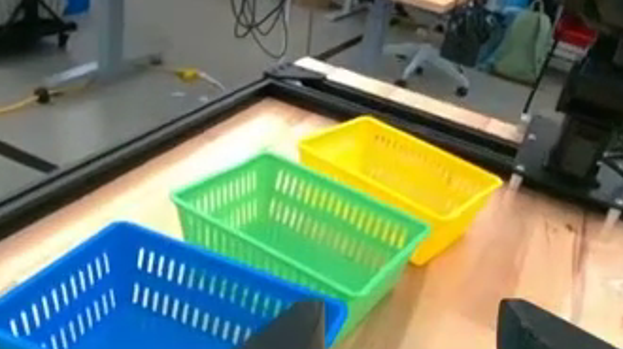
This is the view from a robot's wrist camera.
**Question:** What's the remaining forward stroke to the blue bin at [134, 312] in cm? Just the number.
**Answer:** 24.0

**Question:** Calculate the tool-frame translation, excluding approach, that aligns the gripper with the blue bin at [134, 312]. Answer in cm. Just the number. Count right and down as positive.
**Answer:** [-15.0, 12.4]

